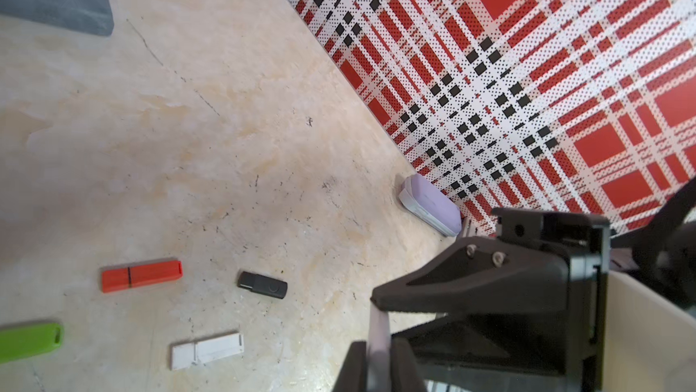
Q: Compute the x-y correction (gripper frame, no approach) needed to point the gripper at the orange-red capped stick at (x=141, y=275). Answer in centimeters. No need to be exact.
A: left by 21 cm / down by 8 cm
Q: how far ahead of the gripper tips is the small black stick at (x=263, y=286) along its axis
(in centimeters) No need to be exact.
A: approximately 18 cm
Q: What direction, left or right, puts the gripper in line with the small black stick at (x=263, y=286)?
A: left
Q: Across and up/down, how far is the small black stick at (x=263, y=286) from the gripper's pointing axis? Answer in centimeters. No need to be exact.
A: left by 13 cm / down by 14 cm
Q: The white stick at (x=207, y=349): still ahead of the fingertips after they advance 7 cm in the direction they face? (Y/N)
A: Y
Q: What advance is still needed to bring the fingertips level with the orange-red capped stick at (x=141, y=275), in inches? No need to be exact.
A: approximately 5 in
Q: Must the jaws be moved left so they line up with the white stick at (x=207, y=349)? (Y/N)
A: Y
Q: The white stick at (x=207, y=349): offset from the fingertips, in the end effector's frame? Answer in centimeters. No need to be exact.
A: left by 16 cm / down by 15 cm / forward by 11 cm
